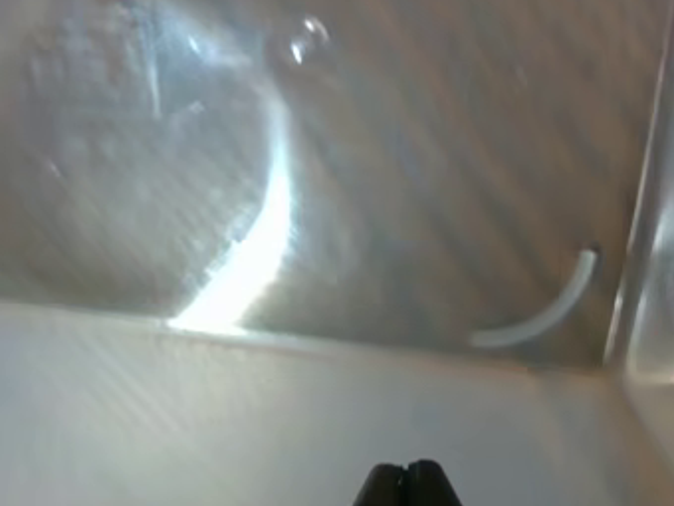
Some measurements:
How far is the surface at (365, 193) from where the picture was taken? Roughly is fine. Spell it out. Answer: Seven inches
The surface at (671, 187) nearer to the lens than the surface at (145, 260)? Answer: Yes
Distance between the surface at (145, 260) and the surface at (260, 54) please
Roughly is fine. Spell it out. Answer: Three inches
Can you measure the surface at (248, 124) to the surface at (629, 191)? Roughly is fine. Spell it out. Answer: Four inches
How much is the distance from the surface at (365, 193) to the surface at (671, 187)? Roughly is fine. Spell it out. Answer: Three inches
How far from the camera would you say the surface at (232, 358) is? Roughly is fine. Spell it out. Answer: Seven inches
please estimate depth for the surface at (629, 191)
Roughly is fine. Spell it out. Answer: Six inches
